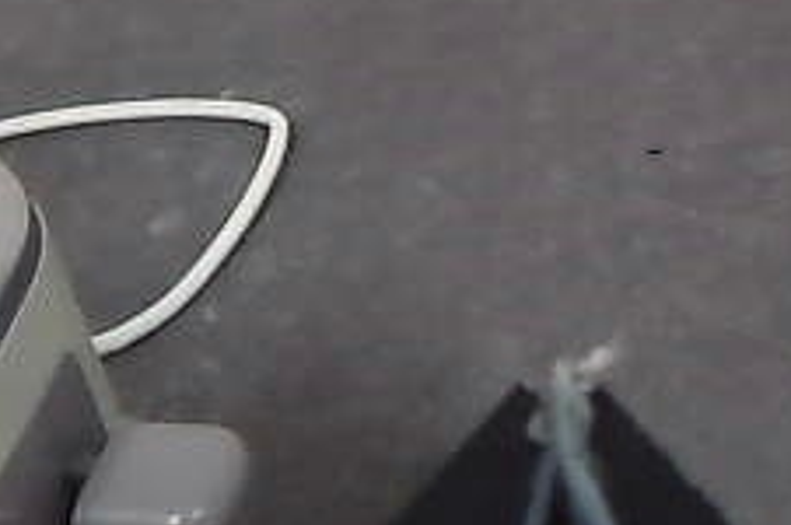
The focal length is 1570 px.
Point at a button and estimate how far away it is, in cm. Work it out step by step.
Pixel: (159, 488)
Opposite edges: (82, 488), (243, 488)
Size in pixels = 243 - 82 = 161 px
Actual size ≈ 3.1 cm
Distance = focal length * actual size / size in pixels = 1570 * 3.1 / 161 = 30.2 cm
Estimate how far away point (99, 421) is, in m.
0.31
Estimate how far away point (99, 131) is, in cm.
65.0
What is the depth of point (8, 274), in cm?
28.3
